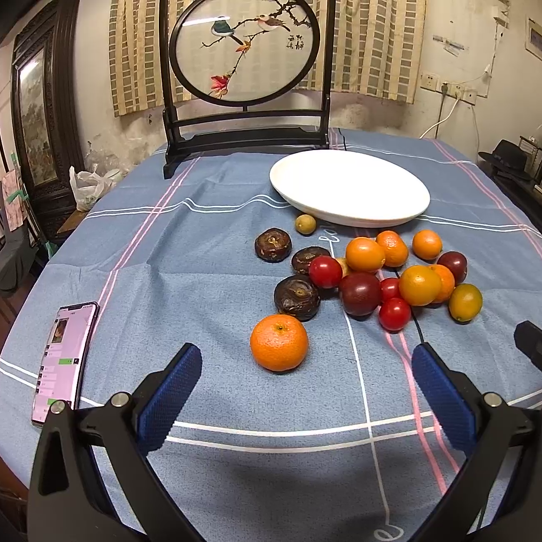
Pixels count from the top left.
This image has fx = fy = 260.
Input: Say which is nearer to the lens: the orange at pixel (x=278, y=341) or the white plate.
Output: orange
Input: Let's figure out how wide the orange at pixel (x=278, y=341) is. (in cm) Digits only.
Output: 4.3
